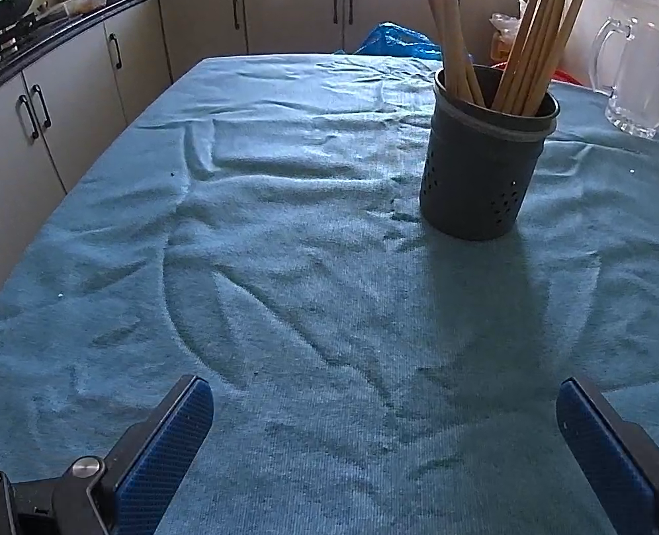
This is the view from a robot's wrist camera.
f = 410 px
The range from the camera to the spot at x=621, y=307 is 22.5 centimetres.
The spot at x=302, y=491 lies at roughly 16.7 centimetres from the camera.
Out of the spot at x=425, y=149 and the spot at x=529, y=348, the one further from the camera is the spot at x=425, y=149.
From where the picture was taken, the spot at x=568, y=301 is about 23.2 centimetres away.
Of the spot at x=446, y=35 and the spot at x=294, y=461, the camera is farther from the spot at x=446, y=35.
The vector from the spot at x=302, y=491 to the spot at x=294, y=461 has a length of 1.6 centimetres.
A string stretched from the spot at x=529, y=348 to the spot at x=425, y=149 would measure 21.5 centimetres.
